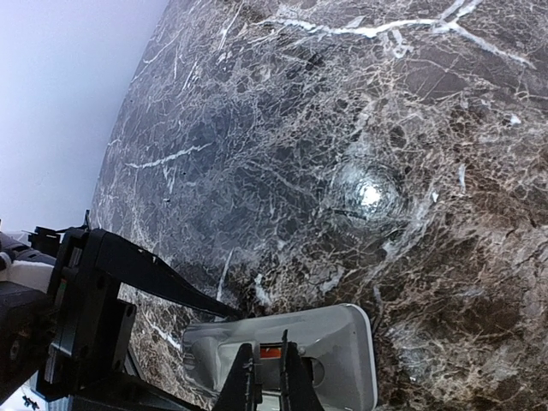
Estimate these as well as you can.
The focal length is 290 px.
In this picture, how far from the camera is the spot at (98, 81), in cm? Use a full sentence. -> The camera sees the spot at (98, 81) at a depth of 61.9 centimeters.
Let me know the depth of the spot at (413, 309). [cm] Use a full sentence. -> The range from the camera to the spot at (413, 309) is 9.7 centimeters.
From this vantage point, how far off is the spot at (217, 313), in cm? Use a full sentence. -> The spot at (217, 313) sits 14.7 centimeters from the camera.
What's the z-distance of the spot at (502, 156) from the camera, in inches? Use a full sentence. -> The estimated depth of the spot at (502, 156) from the camera is 3.2 inches.
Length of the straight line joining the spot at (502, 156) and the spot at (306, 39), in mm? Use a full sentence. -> The distance separating the spot at (502, 156) and the spot at (306, 39) is roughly 145 millimeters.
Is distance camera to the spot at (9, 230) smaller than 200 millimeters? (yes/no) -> no
